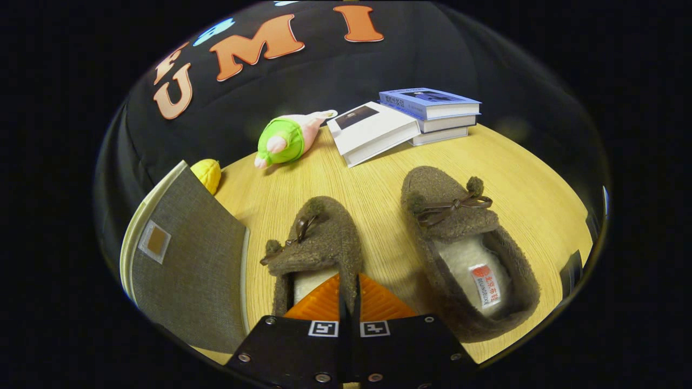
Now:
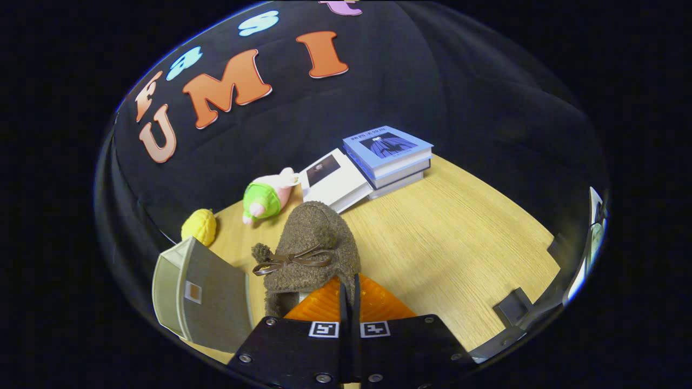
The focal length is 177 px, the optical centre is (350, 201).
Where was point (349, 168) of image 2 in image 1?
[389, 113]
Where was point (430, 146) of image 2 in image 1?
[478, 102]
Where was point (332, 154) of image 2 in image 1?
[365, 105]
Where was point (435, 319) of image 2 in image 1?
on the gripper
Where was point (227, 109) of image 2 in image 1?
[253, 62]
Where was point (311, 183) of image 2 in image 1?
[343, 127]
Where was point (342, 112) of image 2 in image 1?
[376, 72]
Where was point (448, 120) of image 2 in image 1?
[480, 98]
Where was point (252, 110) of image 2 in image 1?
[280, 64]
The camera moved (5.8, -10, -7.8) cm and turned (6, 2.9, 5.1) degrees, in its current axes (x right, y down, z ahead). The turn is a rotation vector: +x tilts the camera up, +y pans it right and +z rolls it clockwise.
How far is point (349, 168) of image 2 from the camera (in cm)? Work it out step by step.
Match in image 1: (389, 113)
Lens distortion: too large to triangulate
Depth ≈ 44.9 cm
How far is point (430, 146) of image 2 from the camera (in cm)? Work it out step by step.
Match in image 1: (478, 102)
Lens distortion: too large to triangulate
Depth ≈ 36.6 cm
